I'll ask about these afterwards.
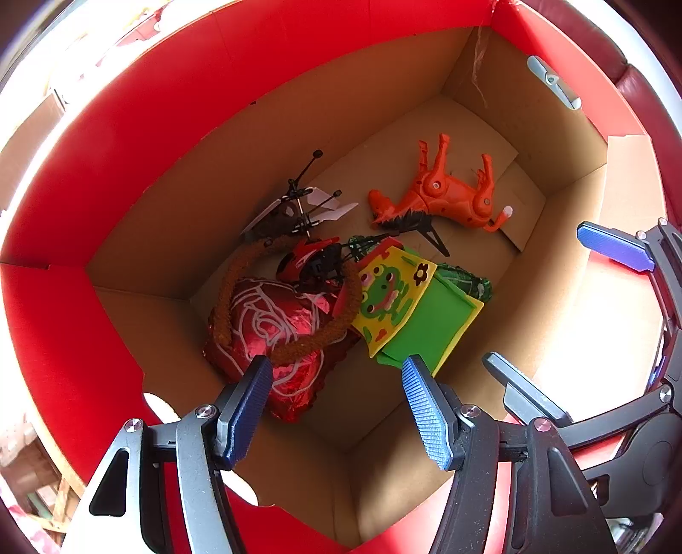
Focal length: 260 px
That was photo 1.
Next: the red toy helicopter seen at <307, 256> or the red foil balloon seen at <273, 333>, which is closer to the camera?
The red foil balloon
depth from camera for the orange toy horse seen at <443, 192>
24.8 centimeters
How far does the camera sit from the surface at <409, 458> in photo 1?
17.1 centimeters
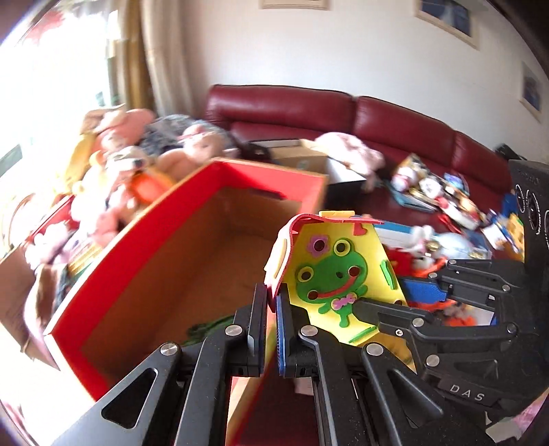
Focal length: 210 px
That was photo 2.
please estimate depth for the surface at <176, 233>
37.8 centimeters
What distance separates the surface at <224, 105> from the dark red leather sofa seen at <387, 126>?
96.3 centimeters
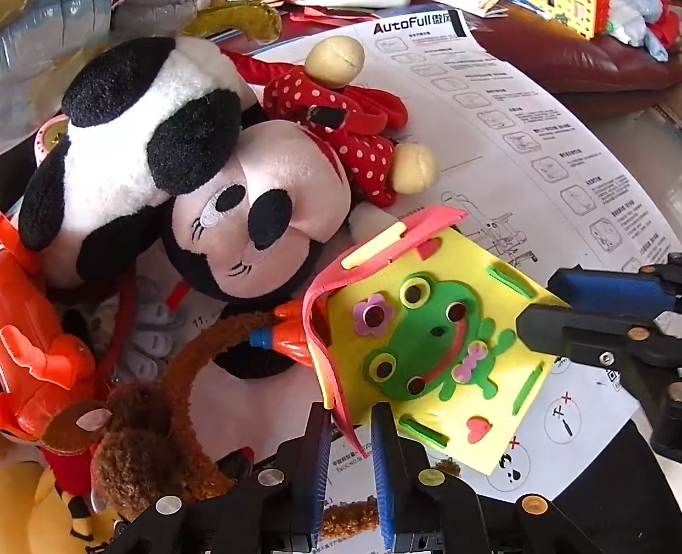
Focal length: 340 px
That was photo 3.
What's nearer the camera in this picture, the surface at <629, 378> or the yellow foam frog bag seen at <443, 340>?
The surface at <629, 378>
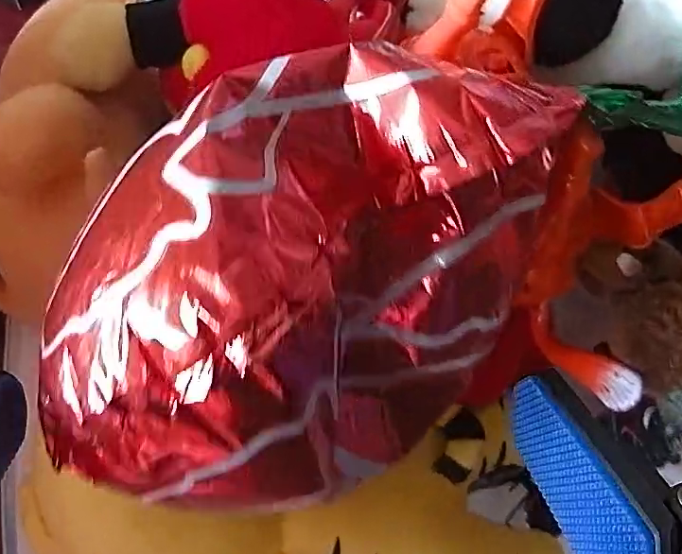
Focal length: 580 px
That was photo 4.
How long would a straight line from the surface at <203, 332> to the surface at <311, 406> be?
2.3 centimeters
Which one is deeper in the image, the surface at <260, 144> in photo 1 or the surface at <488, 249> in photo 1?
The surface at <488, 249> in photo 1
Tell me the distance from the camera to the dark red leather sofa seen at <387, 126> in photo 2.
95.8 centimeters
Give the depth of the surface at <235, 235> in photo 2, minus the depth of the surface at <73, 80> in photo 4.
38.7 centimeters
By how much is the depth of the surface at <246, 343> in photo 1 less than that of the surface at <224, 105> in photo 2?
88.9 centimeters
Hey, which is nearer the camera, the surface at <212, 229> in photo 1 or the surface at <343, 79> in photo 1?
The surface at <343, 79> in photo 1
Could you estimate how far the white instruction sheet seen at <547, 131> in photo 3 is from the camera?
29.4 centimeters
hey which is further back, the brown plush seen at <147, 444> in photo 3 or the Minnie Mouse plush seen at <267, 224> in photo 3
The Minnie Mouse plush
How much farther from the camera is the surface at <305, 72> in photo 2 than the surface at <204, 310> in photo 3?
80.4 centimeters
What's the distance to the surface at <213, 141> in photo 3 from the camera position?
12.1 centimeters
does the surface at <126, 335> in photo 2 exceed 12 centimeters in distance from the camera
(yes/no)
Yes
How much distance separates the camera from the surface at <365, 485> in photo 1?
17.9 centimeters
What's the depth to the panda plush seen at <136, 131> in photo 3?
10.8 centimeters
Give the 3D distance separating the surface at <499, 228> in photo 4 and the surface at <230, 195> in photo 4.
5.0 centimeters
